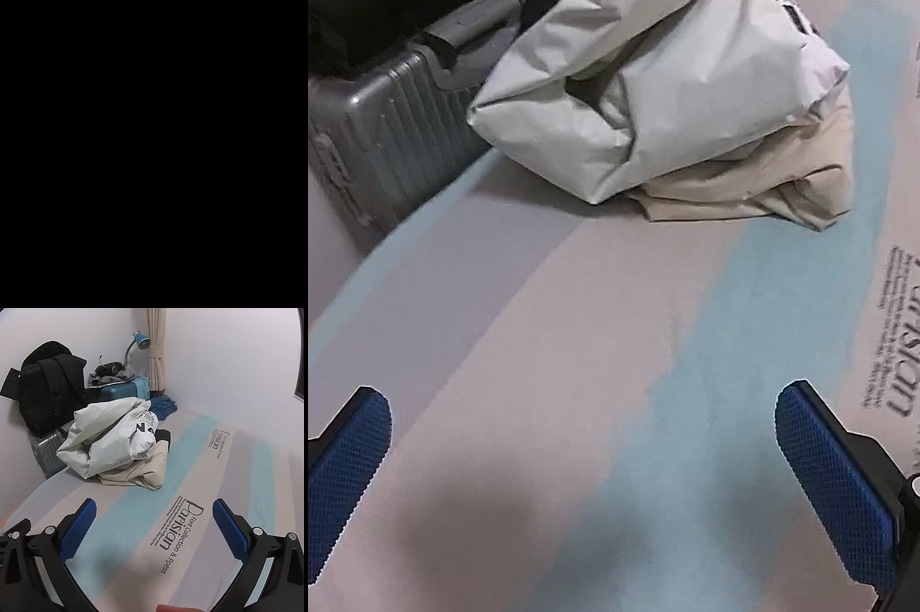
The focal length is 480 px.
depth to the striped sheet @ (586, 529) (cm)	29.0
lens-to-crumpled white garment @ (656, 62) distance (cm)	30.7
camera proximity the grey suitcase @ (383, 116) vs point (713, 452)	point (713, 452)
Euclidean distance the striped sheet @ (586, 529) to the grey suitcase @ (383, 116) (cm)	43.0
